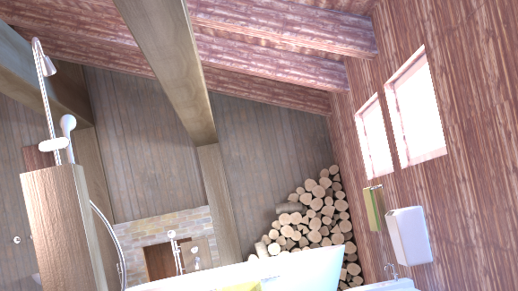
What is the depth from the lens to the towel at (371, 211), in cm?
648.2
